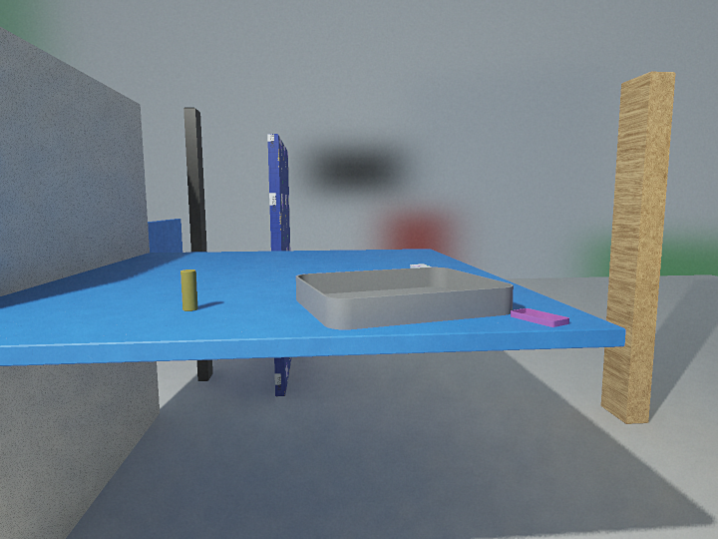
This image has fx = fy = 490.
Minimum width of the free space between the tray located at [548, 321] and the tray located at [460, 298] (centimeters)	1
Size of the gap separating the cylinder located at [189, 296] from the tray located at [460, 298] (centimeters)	19
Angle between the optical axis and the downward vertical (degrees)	82
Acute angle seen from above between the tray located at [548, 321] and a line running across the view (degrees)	60
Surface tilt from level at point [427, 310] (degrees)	90
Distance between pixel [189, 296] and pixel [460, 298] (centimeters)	48
